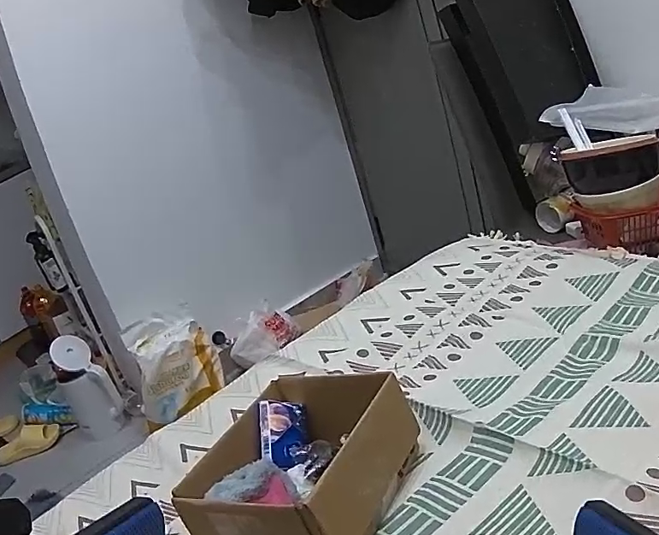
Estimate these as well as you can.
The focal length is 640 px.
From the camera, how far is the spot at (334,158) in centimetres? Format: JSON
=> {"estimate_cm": 203.4}
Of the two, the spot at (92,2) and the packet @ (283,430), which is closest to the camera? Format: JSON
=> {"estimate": "packet @ (283,430)"}
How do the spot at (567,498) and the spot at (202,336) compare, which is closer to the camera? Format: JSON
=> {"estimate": "spot at (567,498)"}
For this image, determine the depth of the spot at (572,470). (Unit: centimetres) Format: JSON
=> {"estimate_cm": 51.3}
